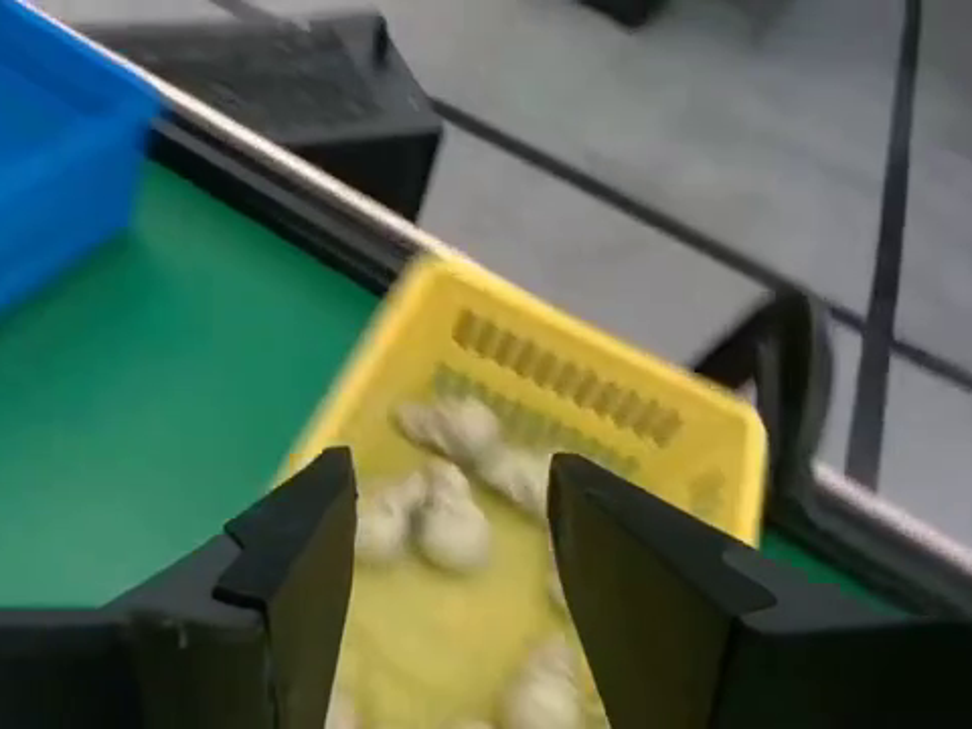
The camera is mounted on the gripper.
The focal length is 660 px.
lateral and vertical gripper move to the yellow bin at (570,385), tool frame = right 45 mm; down 23 mm
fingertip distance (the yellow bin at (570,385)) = 110 mm
